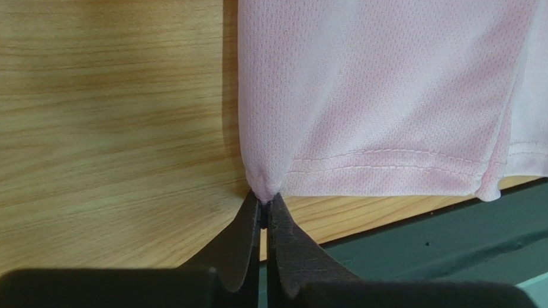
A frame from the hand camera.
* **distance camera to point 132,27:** 99 millimeters.
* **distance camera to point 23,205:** 117 millimeters.
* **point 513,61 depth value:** 153 millimeters.
